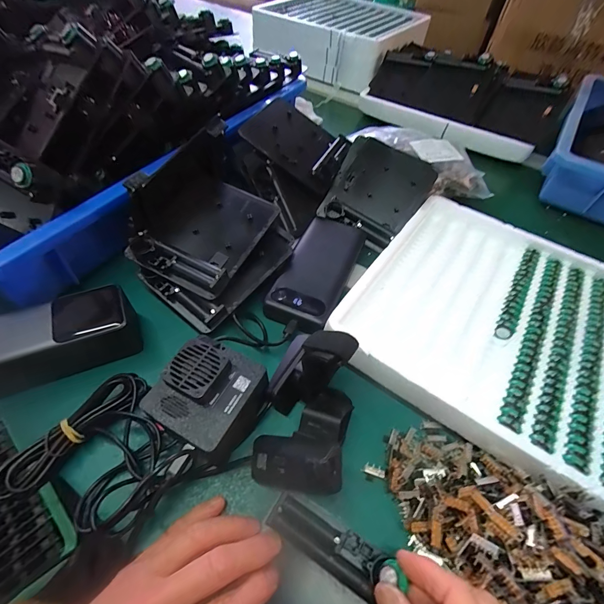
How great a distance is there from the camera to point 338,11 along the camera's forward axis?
0.852m

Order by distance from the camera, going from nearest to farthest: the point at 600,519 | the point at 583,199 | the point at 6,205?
the point at 600,519
the point at 6,205
the point at 583,199

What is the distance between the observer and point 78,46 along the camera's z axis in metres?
0.296

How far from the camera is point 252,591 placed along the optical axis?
0.201 metres

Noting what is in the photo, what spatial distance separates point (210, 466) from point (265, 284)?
17.6cm

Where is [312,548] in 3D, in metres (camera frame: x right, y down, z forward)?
(0.007, 0.170, 0.229)

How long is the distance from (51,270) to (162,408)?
183 millimetres

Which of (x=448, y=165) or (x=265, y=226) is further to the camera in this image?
(x=448, y=165)

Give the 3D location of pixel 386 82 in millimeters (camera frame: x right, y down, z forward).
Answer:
(168, -440, 661)

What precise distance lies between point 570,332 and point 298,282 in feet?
0.921

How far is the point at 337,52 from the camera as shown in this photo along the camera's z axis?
69.3cm

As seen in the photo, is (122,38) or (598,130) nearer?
(122,38)

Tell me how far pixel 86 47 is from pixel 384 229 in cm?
35.4

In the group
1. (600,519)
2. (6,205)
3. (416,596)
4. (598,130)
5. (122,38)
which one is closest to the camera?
(416,596)

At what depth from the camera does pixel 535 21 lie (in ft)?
4.569

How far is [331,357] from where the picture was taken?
0.805 feet

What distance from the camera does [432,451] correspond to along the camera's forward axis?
27.3 cm

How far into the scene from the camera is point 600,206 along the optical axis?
0.472 m

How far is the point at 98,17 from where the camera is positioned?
418 mm

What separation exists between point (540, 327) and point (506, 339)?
4.0 cm

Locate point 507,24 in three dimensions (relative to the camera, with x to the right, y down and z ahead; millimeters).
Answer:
(905, -1219, 1453)

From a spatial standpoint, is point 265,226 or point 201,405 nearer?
point 201,405

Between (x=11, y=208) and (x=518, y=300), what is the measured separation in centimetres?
51.1
